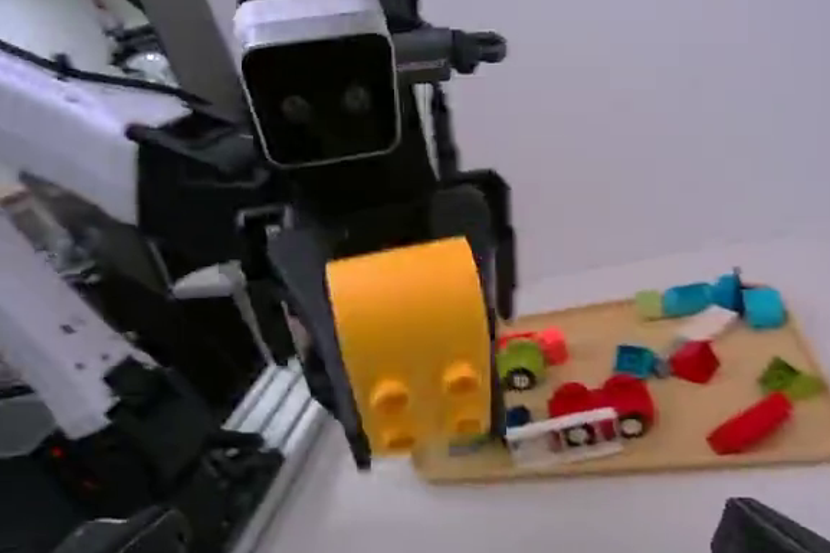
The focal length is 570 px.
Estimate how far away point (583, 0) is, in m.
0.65
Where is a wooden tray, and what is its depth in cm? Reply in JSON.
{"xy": [817, 434], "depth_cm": 45.3}
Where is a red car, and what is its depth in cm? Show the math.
Position in the image: (623, 392)
Edges: (548, 411), (653, 405)
Size in the image = √((653 - 548)² + (411 - 405)²) = 105 px
Real size ≈ 9.4 cm
Distance from the camera = focal length · real size / size in the image = 570 · 9.4 / 105 = 51.0 cm
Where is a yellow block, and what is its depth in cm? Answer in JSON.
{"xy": [409, 304], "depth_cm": 11.8}
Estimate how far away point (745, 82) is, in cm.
65.9
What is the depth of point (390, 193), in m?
0.20
